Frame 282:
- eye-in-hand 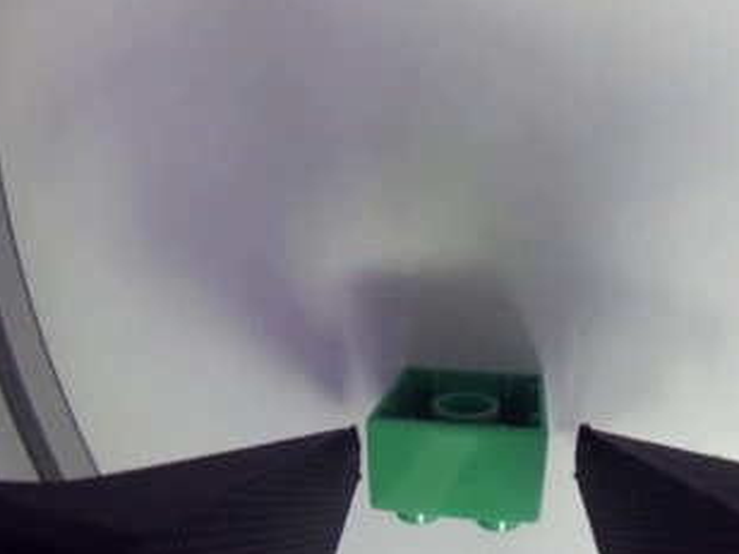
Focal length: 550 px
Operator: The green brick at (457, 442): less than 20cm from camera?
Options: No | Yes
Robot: Yes
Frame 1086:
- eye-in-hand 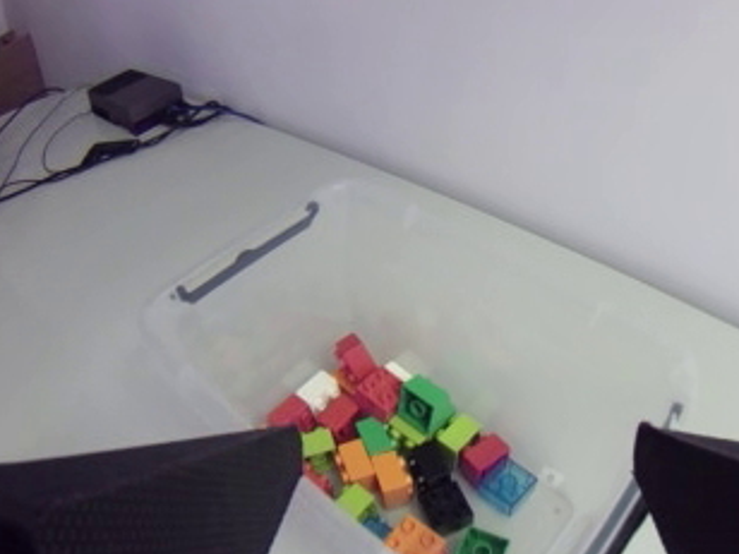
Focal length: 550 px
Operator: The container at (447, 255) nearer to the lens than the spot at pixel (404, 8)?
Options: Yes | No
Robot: Yes
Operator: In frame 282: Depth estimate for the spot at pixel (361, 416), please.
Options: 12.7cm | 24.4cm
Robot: 12.7cm
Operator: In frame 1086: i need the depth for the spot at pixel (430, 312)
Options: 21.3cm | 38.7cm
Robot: 38.7cm
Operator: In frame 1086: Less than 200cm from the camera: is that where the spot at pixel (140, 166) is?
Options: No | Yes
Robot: Yes
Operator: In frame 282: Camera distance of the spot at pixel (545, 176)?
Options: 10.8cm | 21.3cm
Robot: 10.8cm
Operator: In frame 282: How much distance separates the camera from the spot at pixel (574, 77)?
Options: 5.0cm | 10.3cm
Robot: 10.3cm
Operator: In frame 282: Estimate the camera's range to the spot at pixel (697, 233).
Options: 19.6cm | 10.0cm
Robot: 10.0cm
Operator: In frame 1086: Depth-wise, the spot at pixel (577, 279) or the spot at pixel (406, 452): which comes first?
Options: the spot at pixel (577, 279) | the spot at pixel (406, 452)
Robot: the spot at pixel (406, 452)
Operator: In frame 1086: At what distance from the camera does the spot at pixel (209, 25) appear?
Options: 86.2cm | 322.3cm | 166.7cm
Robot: 86.2cm
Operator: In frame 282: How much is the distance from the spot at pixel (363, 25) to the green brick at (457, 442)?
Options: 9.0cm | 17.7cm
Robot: 9.0cm
